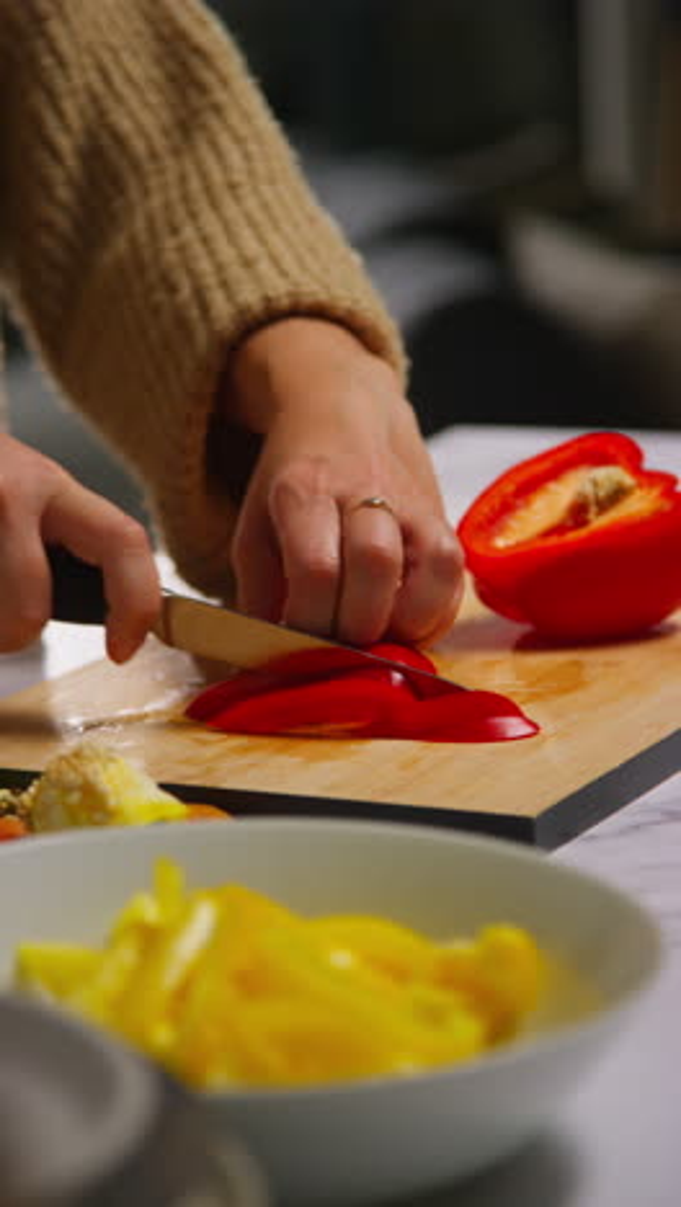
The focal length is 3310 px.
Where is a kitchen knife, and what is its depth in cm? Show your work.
Position in the image: (212, 628)
Edge pixels: (52, 586), (460, 689)
Apparent span = sqrt((460 - 52)^2 + (689 - 586)^2) = 421 px
True span ≈ 14.0 cm
Distance from the camera = focal length * true span / apparent span = 3310 * 14.0 / 421 = 110.1 cm
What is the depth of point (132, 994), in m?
0.722
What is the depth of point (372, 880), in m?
0.788
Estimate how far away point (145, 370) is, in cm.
130.4
